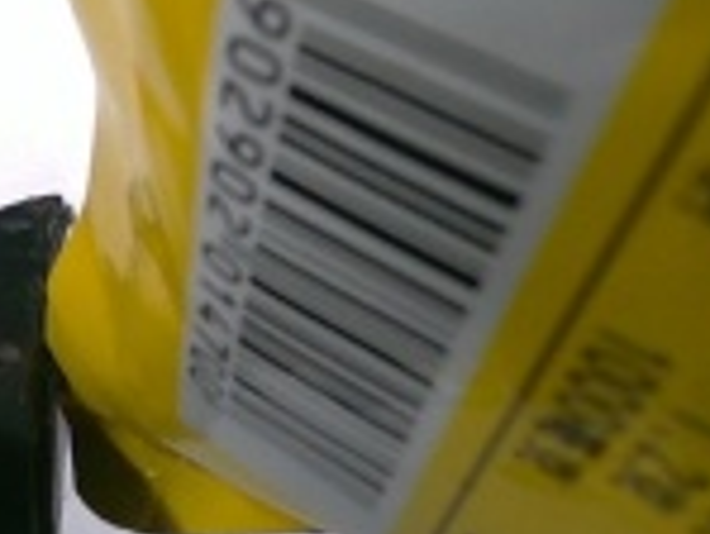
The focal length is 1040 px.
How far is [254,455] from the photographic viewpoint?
2.79 inches

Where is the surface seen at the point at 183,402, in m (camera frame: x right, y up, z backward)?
(-0.012, -0.009, -0.071)

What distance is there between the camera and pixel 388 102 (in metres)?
0.05

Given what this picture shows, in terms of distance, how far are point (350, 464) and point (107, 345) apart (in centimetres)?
2.2

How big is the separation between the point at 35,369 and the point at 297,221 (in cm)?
3.7

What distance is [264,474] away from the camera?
0.237 feet

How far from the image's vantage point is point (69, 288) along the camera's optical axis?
0.262ft

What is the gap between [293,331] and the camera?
59 millimetres

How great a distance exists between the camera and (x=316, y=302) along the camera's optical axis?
57 mm

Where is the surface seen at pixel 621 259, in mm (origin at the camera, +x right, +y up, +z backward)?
(11, 0, -47)

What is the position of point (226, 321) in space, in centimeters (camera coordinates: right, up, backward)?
(-0.8, -0.3, -6.2)

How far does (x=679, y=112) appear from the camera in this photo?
0.165ft

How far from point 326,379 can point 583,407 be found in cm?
1.5

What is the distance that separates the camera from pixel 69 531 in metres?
0.21

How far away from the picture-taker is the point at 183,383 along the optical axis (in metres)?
0.07
